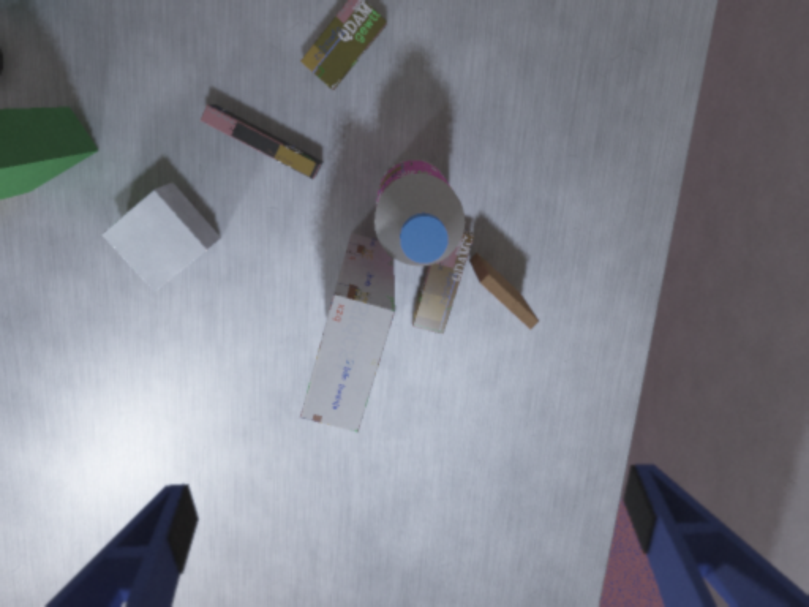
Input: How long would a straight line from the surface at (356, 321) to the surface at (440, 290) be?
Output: 0.190 m
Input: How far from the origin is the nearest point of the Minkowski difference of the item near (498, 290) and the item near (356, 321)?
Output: 0.073 m
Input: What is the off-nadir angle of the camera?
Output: 17°
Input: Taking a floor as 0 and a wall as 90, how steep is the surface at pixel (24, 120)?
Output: 90°
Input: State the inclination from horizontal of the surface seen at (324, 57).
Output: 0°
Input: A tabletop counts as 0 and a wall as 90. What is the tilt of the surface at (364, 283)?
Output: 90°
